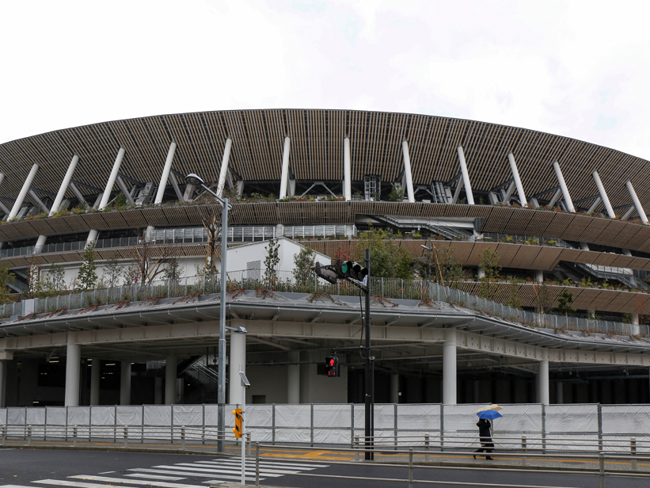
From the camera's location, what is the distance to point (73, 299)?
3572 centimetres

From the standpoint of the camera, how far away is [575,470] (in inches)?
533

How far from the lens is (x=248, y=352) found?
40.4m

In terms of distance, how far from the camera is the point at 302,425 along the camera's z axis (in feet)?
82.0

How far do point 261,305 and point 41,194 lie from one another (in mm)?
52840

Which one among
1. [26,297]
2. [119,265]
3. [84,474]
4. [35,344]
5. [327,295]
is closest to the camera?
[84,474]

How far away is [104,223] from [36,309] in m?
25.6

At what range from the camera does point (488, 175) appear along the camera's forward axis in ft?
218

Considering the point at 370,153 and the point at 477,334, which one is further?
the point at 370,153

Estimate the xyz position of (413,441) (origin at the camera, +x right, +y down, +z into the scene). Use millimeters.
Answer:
(3196, 7117, 23331)

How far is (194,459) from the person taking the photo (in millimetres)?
21830

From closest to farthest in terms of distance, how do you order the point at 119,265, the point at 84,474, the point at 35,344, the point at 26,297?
1. the point at 84,474
2. the point at 35,344
3. the point at 26,297
4. the point at 119,265

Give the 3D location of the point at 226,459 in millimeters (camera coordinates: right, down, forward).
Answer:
(-3343, 7262, 21850)

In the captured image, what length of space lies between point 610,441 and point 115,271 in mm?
43116

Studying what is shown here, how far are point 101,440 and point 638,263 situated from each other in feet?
173

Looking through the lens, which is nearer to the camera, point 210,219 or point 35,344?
point 35,344

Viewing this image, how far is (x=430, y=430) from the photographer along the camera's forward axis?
2313 centimetres

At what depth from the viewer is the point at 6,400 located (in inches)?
1860

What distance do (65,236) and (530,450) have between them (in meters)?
58.0

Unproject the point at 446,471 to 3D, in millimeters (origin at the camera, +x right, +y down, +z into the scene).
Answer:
(3391, 6371, 18128)

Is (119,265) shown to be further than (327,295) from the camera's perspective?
Yes

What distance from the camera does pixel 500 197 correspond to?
227 feet

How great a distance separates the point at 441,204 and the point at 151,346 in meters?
29.1
